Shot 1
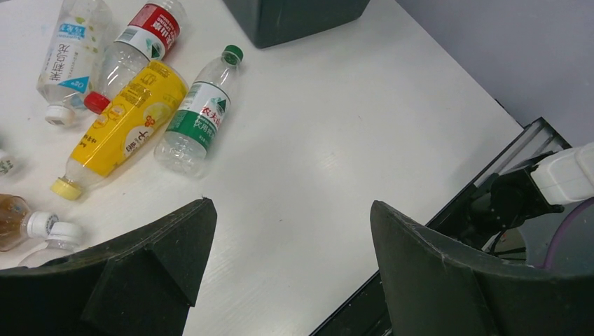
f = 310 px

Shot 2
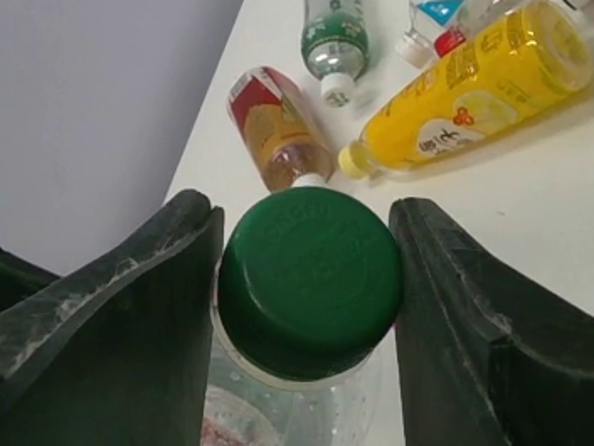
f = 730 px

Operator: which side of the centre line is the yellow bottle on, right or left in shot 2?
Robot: Right
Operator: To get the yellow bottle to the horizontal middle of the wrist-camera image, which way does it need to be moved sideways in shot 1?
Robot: Right
